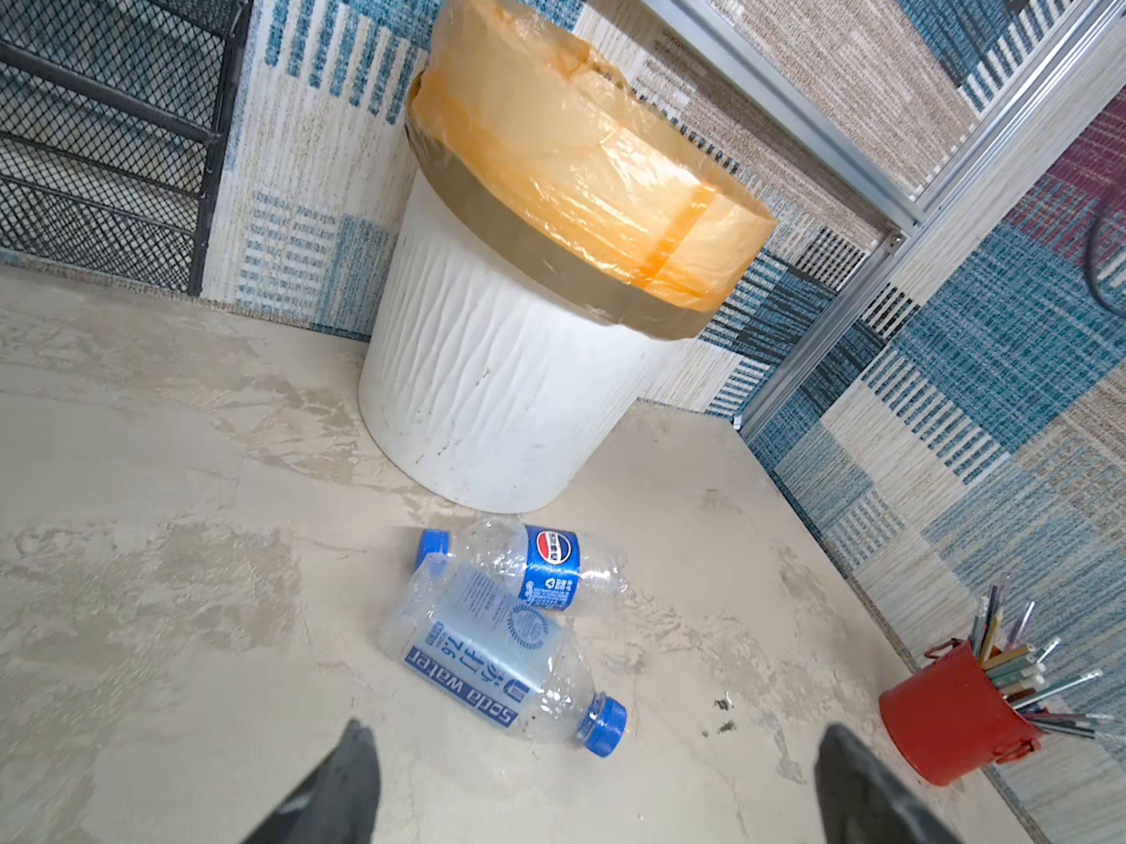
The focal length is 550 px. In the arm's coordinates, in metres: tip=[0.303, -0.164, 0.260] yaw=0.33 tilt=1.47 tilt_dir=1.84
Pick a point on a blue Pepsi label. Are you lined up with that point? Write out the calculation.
Blue Pepsi label: at (548, 590)
Where the gripper would land if it went straight down: below the image
Error right in the image ≈ 0.078 m
Error up in the image ≈ 0.224 m
Image right, in the arm's axes = (cos(yaw), sin(yaw)) = (cos(0.33), sin(0.33)) = (0.946, 0.324)
Image up, in the arm's axes = (-sin(yaw), cos(yaw)) = (-0.324, 0.946)
Move = error right × image right + error up × image up = 0.078 × (0.946, 0.324) + 0.224 × (-0.324, 0.946) = (0.001, 0.237) m
New position = tip + move = (0.303, -0.164) + (0.001, 0.237) = (0.304, 0.073) m
Distance to move = √(0.001² + 0.237²) = 0.237 m
Lined up (within 0.02 m)? 0.237 ≥ 0.02, so no
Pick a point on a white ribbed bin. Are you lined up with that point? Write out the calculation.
White ribbed bin: at (499, 383)
Where the gripper would land if it went straight down: below the image
Error right in the image ≈ -0.011 m
Error up in the image ≈ 0.295 m
Image right, in the arm's axes = (cos(yaw), sin(yaw)) = (cos(0.33), sin(0.33)) = (0.946, 0.324)
Image up, in the arm's axes = (-sin(yaw), cos(yaw)) = (-0.324, 0.946)
Move = error right × image right + error up × image up = -0.011 × (0.946, 0.324) + 0.295 × (-0.324, 0.946) = (-0.106, 0.276) m
New position = tip + move = (0.303, -0.164) + (-0.106, 0.276) = (0.197, 0.112) m
Distance to move = √((-0.106)² + 0.276²) = 0.296 m
Lined up (within 0.02 m)? 0.296 ≥ 0.02, so no
